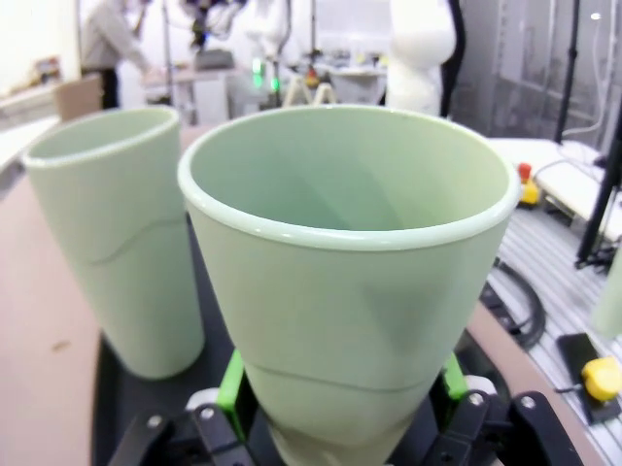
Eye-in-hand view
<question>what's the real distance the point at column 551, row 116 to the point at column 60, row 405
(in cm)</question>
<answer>Close to 307.2 centimeters.</answer>
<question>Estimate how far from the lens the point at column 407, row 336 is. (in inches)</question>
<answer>I'd say 2.6 inches.</answer>
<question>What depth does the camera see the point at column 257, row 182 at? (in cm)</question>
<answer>Estimated at 10.8 centimeters.</answer>
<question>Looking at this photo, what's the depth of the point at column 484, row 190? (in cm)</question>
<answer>I'd say 8.6 centimeters.</answer>
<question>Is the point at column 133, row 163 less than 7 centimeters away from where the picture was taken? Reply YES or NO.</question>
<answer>NO</answer>
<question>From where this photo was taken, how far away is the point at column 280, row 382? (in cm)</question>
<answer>Its depth is about 8.4 centimeters.</answer>
